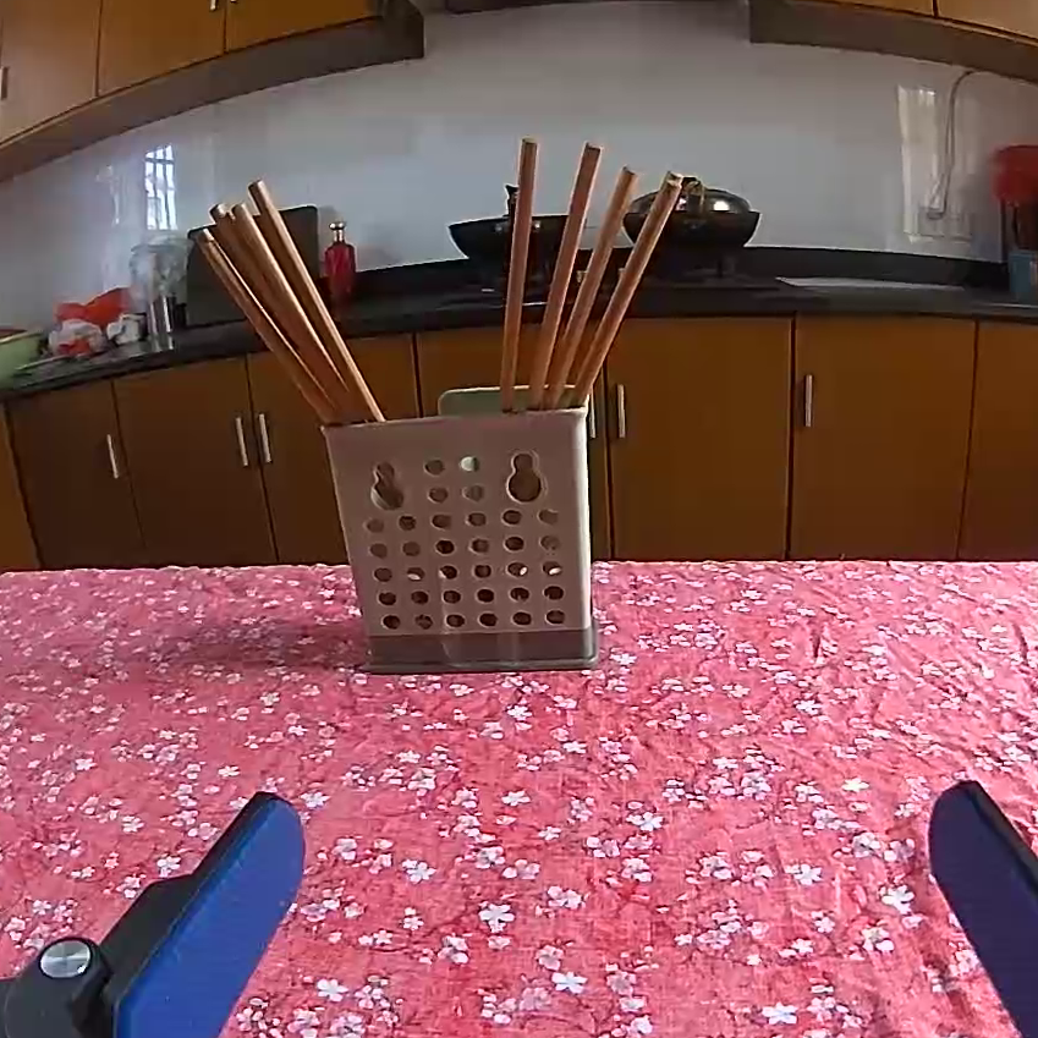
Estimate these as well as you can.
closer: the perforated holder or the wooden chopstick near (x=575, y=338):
The wooden chopstick.
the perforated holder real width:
12.9 cm.
